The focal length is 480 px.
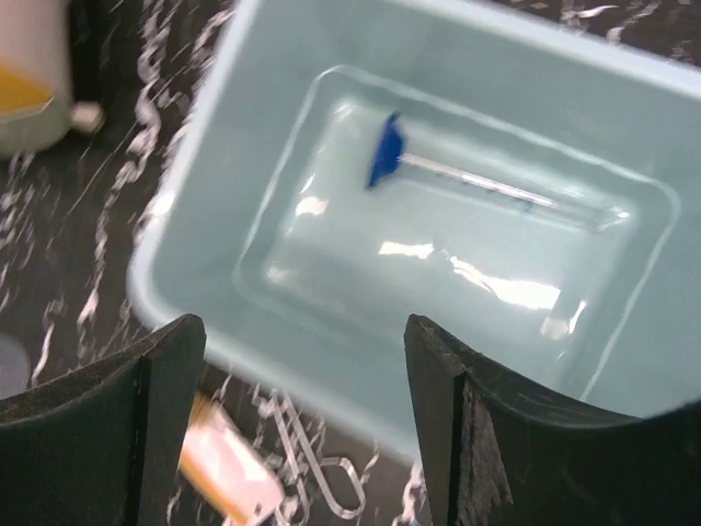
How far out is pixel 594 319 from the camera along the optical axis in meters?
0.342

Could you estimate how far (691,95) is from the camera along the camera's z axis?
213 mm

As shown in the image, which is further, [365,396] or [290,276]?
[290,276]

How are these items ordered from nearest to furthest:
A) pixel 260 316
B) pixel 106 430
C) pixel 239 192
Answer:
pixel 106 430 < pixel 239 192 < pixel 260 316

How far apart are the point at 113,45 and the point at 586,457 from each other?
495mm

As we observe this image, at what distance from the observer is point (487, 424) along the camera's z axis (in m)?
0.077

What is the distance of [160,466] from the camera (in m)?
0.109

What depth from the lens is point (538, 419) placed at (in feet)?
0.215

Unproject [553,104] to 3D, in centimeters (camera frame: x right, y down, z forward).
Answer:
(11.2, -8.7, 26.8)

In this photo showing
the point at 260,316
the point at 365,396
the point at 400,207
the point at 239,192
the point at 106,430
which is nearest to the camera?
the point at 106,430

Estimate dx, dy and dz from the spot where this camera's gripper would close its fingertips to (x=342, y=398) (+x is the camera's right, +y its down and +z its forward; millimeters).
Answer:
(11, 52, 102)

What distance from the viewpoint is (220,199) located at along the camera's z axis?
300 millimetres

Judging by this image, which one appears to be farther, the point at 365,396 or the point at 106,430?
the point at 365,396

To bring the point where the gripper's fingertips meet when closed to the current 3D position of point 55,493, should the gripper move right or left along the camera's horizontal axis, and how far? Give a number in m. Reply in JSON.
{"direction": "left", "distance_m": 0.027}

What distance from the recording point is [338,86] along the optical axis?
0.345 metres

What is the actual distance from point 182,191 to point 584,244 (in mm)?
277

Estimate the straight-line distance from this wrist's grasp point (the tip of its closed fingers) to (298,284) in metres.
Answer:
0.236

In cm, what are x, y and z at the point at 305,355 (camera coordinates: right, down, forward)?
(-2.9, 5.8, 29.8)

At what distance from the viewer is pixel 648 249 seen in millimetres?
309

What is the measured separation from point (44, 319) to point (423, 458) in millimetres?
434

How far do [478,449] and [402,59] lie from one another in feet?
0.819

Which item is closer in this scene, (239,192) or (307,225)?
(239,192)

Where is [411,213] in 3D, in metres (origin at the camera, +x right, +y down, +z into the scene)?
(0.046, -0.038, 0.370)

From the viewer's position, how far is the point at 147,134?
0.415 metres

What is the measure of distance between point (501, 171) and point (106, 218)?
1.115 feet

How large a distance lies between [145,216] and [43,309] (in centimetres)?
13.7

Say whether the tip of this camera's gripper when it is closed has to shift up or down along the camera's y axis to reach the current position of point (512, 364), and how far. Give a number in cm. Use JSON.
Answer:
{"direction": "down", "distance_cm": 5.6}
